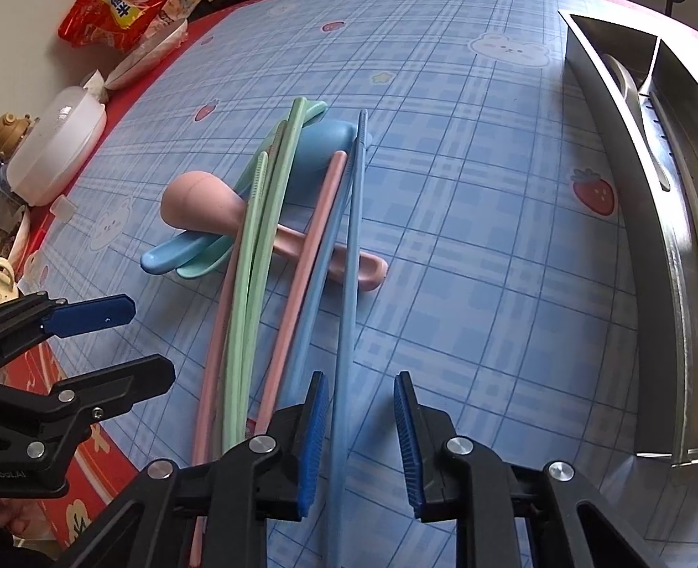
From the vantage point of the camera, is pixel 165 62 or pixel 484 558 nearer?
pixel 484 558

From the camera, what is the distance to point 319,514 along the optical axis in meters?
0.12

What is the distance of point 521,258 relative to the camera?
13.7 centimetres

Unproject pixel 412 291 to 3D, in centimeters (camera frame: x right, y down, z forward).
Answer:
(2.8, 0.3, 14.7)

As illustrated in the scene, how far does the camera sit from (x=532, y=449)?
10.5cm

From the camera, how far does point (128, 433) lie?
0.16 m

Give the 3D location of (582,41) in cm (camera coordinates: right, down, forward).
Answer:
(14.2, -15.3, 13.2)

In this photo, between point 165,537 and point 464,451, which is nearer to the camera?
point 165,537

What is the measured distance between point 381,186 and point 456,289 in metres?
0.07

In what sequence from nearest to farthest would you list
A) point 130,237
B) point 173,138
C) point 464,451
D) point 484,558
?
point 484,558
point 464,451
point 130,237
point 173,138

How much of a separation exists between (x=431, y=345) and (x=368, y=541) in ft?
0.28

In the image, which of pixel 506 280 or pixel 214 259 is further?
pixel 214 259

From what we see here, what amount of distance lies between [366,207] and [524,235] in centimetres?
8.0

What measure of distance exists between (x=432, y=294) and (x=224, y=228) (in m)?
0.11

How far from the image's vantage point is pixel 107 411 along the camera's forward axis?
97mm

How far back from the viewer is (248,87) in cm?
27.4

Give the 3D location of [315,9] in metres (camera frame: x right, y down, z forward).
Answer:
(-0.046, -0.354, 0.333)

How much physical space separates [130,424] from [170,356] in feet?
0.18

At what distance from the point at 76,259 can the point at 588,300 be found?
40.5 cm

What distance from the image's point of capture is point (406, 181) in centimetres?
17.2

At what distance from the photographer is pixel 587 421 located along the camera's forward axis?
102 millimetres

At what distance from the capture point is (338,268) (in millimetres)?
152

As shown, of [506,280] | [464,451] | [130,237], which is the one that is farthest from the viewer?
[130,237]
